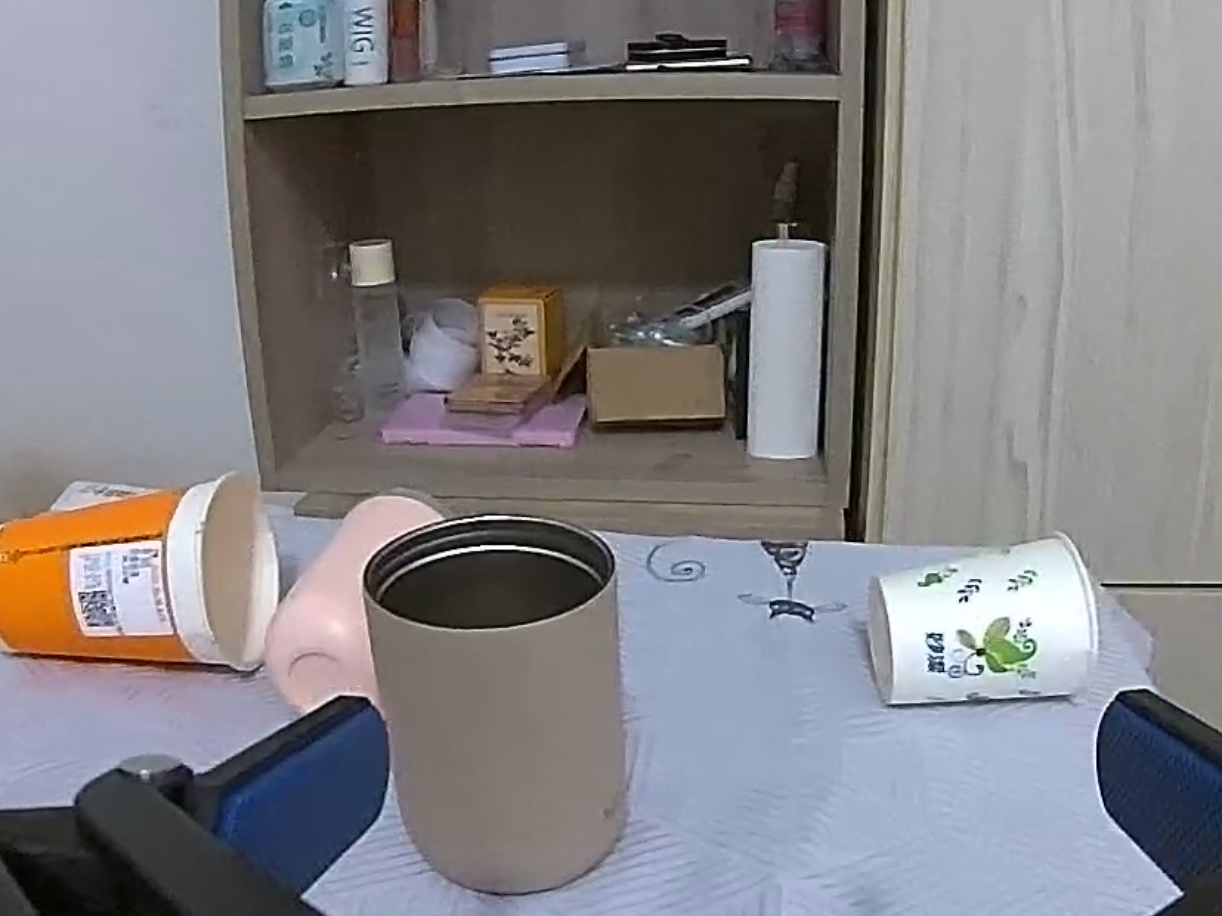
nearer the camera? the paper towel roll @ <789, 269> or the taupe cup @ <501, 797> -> The taupe cup
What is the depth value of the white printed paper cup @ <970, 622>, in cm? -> 41.6 cm
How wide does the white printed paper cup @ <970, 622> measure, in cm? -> 5.9 cm
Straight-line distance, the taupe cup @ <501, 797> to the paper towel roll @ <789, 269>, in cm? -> 62.2 cm
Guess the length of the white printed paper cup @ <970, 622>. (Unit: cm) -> 9.1 cm
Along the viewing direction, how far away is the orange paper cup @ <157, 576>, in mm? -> 399 mm
